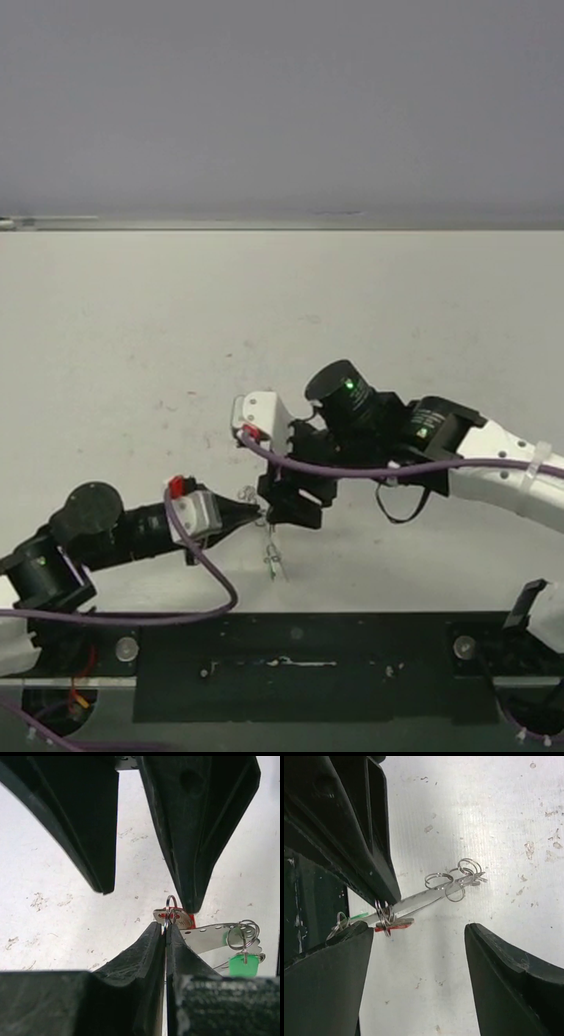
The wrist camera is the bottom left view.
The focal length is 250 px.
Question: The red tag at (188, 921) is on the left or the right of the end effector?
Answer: Right.

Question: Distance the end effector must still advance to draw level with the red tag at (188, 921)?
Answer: Approx. 0.009 m.

